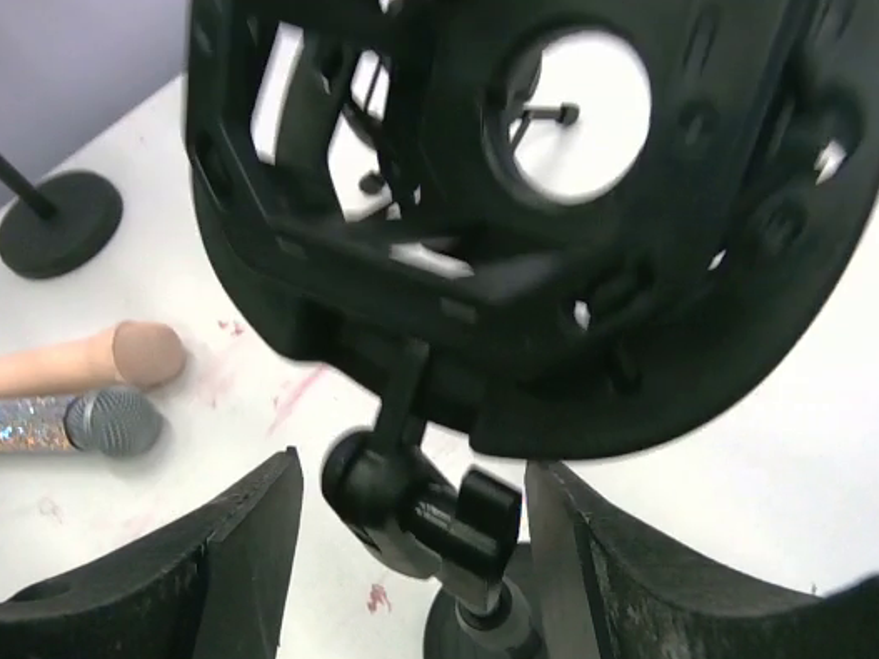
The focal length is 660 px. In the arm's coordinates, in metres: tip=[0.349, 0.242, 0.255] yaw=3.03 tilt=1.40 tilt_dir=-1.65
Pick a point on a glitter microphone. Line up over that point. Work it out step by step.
Glitter microphone: at (2, 424)
Going straight down, the gripper lands at: (413, 467)
Error right in the picture: about -0.345 m
Error up in the picture: about 0.145 m
Picture right, in the arm's axes = (cos(yaw), sin(yaw)) = (cos(3.03), sin(3.03)) = (-0.994, 0.111)
Picture up, in the arm's axes = (-sin(yaw), cos(yaw)) = (-0.111, -0.994)
Move = error right * picture right + error up * picture up = -0.345 * (-0.994, 0.111) + 0.145 * (-0.111, -0.994) = (0.327, -0.182) m
Target = tip + move = (0.349, 0.242) + (0.327, -0.182) = (0.676, 0.060) m
Length of the move = sqrt(0.327^2 + (-0.182)^2) = 0.374 m
Lined up already (within 0.02 m)? 0.374 >= 0.02, so no
